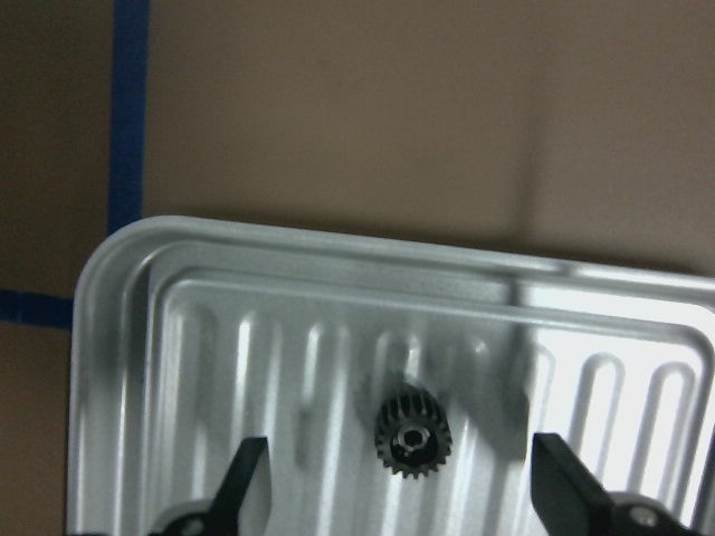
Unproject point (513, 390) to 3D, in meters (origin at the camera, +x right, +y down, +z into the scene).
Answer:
(0.045, 0.036, 0.154)

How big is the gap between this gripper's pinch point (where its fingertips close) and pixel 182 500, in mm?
69

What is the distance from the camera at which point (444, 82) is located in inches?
5.66

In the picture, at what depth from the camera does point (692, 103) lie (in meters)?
0.14

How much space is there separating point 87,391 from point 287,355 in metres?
0.06

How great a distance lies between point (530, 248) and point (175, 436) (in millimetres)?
120

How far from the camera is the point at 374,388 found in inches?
6.11

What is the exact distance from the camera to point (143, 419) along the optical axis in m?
0.16

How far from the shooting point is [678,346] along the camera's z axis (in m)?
0.15

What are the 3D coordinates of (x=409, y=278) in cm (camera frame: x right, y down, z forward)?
(1.4, 0.3, 14.9)

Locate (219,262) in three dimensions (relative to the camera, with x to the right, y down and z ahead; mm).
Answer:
(-40, -1, 149)

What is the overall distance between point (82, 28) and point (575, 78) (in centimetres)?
13.8

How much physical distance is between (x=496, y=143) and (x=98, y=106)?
113mm

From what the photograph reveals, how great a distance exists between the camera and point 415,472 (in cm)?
14.9

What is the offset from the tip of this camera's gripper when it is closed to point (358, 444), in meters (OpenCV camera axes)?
(-0.012, -0.004, -0.002)

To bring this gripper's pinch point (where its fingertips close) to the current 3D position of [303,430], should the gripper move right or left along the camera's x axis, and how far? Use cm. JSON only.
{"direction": "left", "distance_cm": 2.9}

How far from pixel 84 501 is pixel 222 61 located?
0.449ft

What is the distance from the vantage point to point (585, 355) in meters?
0.15

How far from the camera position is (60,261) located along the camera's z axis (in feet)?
0.51

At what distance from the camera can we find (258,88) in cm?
14.6

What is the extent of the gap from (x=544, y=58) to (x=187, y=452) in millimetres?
155
